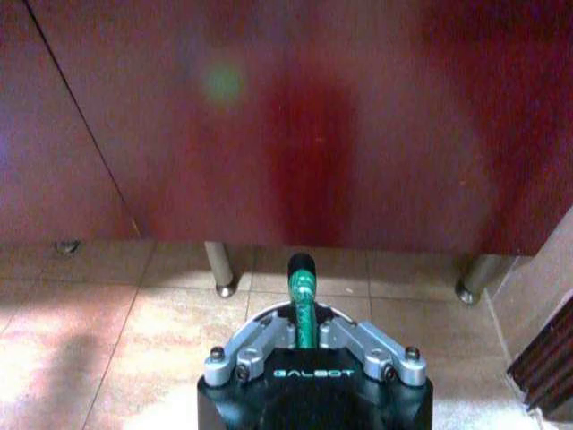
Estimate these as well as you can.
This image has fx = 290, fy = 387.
Of pixel (115, 207) and pixel (149, 273), which sits deeper in the scene?
=> Pixel (149, 273).
Of pixel (67, 309) and pixel (184, 118), which sits deeper in the scene?
=> Pixel (67, 309).
Of pixel (429, 72) and pixel (459, 149), which sits deeper in the scene?
=> Pixel (459, 149).
At what distance from the camera does pixel (367, 235) appear?
=> 0.525 m.
Estimate, in the real 3D scene, the distance from pixel (149, 273) to pixel (67, 309).
=> 0.206 m.
